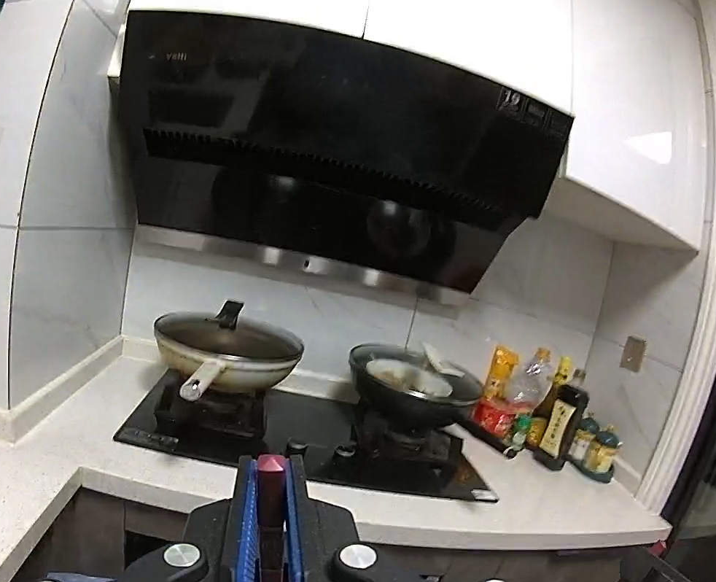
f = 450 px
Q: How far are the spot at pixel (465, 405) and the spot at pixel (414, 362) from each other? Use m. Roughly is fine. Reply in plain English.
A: The direct distance between the spot at pixel (465, 405) and the spot at pixel (414, 362) works out to 0.24m.
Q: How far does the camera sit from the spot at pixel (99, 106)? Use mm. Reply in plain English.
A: Seen from the camera, the spot at pixel (99, 106) lies at a depth of 707mm.
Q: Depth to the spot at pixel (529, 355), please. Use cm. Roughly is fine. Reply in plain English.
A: Relative to the camera, the spot at pixel (529, 355) sits at a depth of 133cm.
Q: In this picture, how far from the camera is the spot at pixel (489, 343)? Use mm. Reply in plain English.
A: The distance between the lens and the spot at pixel (489, 343) is 1301mm.
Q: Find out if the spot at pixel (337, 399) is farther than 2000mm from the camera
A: no
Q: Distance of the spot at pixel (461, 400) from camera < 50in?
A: yes
